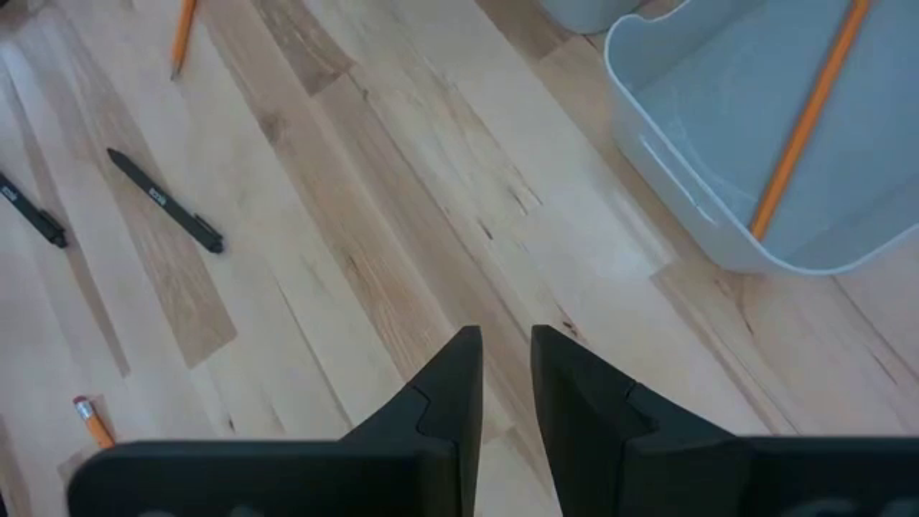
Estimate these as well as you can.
What's the approach distance from the fingertips to the orange pencil at (773, 200)?

148 millimetres

How far must I translate sideways so my jaws align with the black pen at (190, 221)?

left: 207 millimetres

The black pen at (190, 221): how far in front of the fingers, along the direction the hand points?

230 millimetres

Should you shift left or right to be lined up with the orange pencil at (773, 200)?

right

